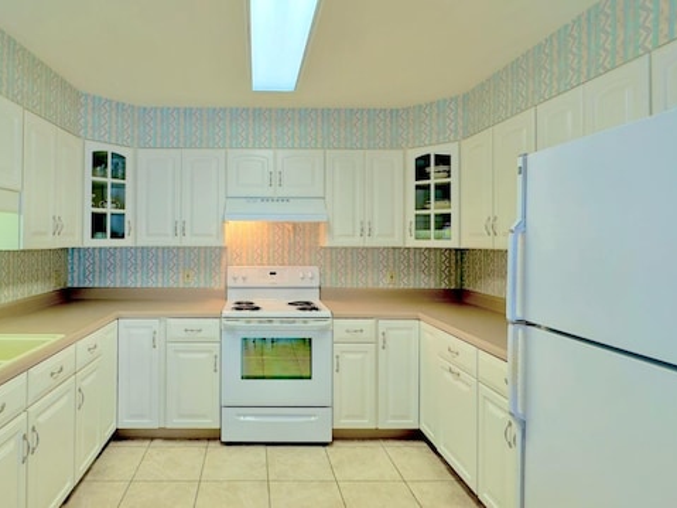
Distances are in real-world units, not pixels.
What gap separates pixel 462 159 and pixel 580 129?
113cm

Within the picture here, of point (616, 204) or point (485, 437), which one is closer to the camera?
point (616, 204)

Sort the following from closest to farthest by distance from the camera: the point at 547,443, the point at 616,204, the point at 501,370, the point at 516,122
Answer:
1. the point at 616,204
2. the point at 547,443
3. the point at 501,370
4. the point at 516,122

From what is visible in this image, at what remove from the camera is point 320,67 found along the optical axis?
8.41 feet

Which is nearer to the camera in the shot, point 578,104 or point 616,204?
point 616,204

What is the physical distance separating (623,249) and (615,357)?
258 mm

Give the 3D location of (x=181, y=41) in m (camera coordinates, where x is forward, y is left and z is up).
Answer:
(2.23, 0.82, 1.11)

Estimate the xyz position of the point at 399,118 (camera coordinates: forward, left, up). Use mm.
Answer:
(3369, -476, 1065)

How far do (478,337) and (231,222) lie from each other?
2152 millimetres

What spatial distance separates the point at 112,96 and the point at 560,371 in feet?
10.8

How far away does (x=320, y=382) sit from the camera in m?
2.92

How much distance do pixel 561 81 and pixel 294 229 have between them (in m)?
2.14

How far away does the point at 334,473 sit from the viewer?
101 inches

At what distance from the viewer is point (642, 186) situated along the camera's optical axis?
0.96 metres

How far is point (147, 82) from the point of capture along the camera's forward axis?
280 centimetres

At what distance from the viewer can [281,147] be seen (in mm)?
3345

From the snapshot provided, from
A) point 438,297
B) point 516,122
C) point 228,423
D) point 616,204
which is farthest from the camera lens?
point 438,297

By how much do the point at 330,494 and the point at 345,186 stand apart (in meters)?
2.10

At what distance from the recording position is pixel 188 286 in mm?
3496

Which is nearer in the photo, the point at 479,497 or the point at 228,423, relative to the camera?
the point at 479,497

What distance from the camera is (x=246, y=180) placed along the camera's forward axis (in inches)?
130

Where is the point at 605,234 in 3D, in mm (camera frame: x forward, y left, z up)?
(1058, -654, 49)

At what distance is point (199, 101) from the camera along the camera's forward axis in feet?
10.4
